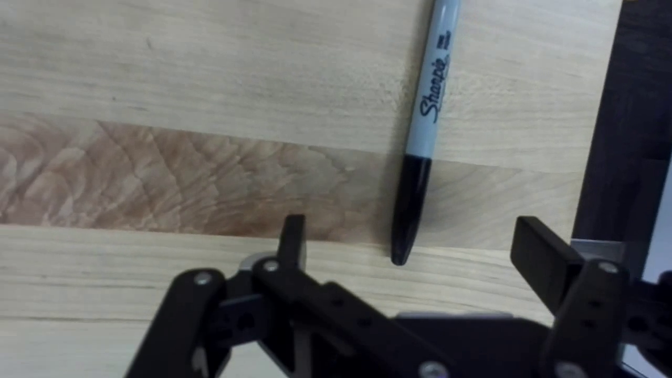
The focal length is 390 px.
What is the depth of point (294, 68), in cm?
16.0
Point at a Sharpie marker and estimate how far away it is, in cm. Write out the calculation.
Pixel: (424, 131)
Edges: (409, 129), (436, 134)
Span in the image = sqrt((436 - 409)^2 + (134 - 129)^2) = 27 px
Physical span: about 1.2 cm
Depth = focal length * physical span / span in the image = 390 * 1.2 / 27 = 17.3 cm
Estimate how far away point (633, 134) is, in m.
1.253
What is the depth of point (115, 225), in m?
0.155
